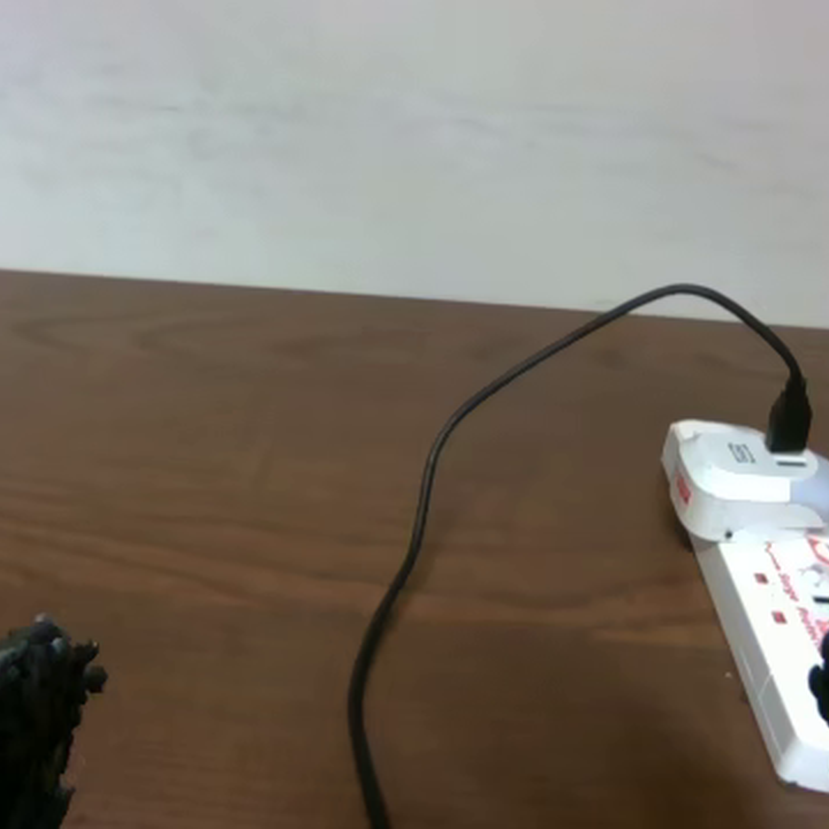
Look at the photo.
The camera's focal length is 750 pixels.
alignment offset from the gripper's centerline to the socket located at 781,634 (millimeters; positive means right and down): [+135, +125]
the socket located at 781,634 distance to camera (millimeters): 285
